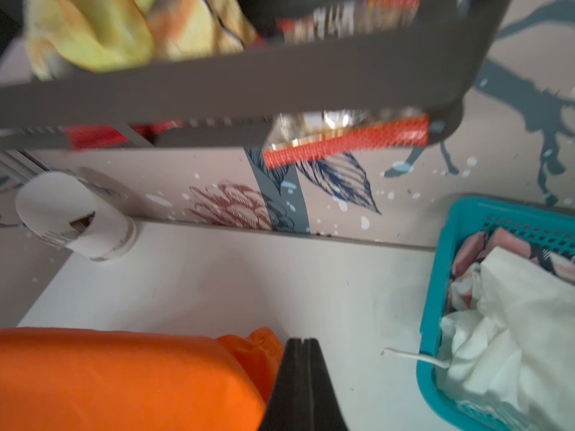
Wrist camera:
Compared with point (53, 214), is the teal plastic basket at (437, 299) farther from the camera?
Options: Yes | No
No

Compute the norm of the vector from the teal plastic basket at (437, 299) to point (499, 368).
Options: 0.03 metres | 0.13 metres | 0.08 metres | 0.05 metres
0.08 metres

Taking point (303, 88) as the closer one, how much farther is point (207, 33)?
0.02 metres

